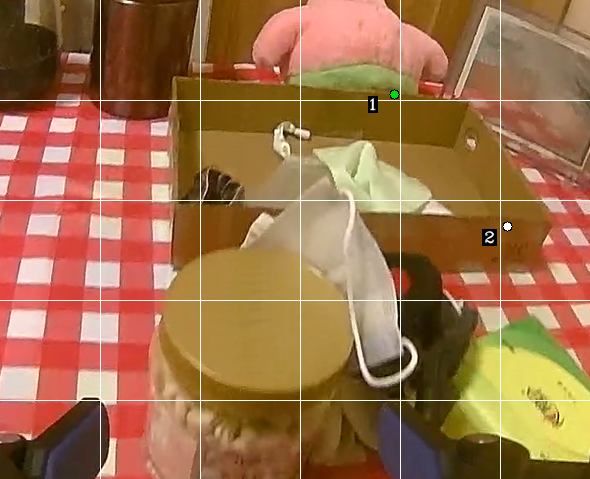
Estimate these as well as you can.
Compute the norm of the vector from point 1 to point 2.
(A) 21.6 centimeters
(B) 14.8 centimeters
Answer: (A)
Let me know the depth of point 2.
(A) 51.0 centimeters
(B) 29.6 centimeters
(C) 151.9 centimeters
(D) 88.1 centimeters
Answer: (A)
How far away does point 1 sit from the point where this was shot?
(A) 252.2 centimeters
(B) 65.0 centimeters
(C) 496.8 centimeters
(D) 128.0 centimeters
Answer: (B)
